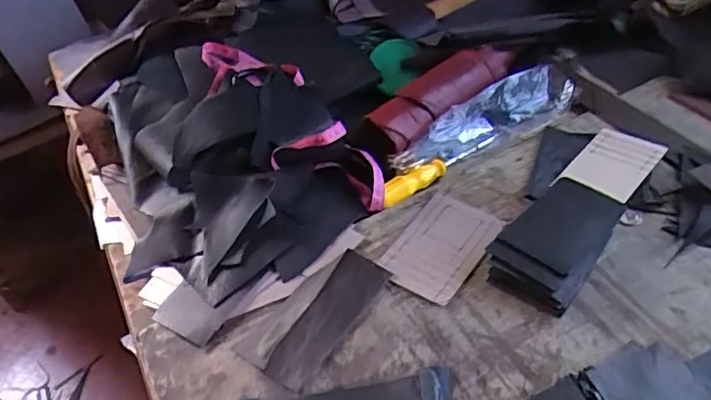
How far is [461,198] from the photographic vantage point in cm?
66.9

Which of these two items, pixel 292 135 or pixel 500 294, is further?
pixel 292 135

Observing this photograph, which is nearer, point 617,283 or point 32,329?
point 617,283

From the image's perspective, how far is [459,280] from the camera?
1.907 ft

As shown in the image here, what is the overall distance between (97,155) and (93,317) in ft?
3.007

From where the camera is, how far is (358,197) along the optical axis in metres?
0.679

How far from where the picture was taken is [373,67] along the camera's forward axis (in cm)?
82.9

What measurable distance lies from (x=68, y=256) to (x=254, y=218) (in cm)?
118.6

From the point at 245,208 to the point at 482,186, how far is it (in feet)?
0.921

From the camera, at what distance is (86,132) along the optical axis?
0.807 m

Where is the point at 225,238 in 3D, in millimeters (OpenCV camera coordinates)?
(-146, 43, 635)

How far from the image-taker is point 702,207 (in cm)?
61.3

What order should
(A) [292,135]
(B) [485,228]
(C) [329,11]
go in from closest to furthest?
(B) [485,228]
(A) [292,135]
(C) [329,11]

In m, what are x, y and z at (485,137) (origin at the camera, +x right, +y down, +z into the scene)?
(0.171, -0.083, 0.750)

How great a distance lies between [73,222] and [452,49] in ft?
4.054

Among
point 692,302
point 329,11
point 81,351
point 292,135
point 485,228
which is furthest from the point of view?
point 81,351

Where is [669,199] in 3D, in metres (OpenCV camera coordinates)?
(0.349, 0.000, 0.631)

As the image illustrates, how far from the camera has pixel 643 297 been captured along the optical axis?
551 mm

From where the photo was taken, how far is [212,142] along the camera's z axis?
71.9 centimetres

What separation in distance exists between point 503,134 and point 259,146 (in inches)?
12.67

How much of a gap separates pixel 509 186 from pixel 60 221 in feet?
4.472

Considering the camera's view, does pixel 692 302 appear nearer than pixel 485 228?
Yes

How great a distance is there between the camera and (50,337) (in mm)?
1545
